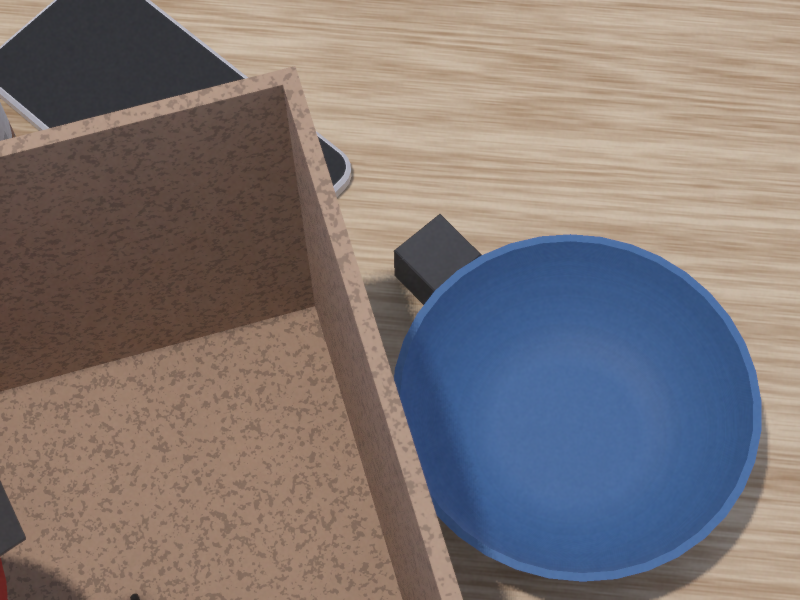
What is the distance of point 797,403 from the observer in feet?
2.034

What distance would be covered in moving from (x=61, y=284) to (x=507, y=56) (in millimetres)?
232

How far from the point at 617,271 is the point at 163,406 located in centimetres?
18.4

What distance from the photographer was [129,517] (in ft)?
1.971

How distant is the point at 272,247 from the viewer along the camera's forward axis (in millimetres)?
579

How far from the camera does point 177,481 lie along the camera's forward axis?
1.990ft

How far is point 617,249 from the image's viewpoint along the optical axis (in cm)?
60.7

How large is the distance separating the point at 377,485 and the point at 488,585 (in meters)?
0.071

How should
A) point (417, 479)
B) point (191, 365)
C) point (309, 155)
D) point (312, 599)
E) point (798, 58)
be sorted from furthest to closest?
point (798, 58), point (191, 365), point (312, 599), point (309, 155), point (417, 479)

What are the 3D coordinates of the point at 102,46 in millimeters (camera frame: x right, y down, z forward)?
(-128, -109, 681)

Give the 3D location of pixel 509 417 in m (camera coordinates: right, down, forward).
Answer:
(0.042, 0.046, 0.615)

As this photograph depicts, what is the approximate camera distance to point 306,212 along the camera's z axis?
534mm

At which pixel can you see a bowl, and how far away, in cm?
(579, 407), 61.6 cm

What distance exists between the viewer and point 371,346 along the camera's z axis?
0.448 meters

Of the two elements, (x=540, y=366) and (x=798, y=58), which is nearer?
(x=540, y=366)

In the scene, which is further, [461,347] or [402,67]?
[402,67]

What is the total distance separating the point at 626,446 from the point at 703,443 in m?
0.030

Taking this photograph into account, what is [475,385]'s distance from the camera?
0.617 metres
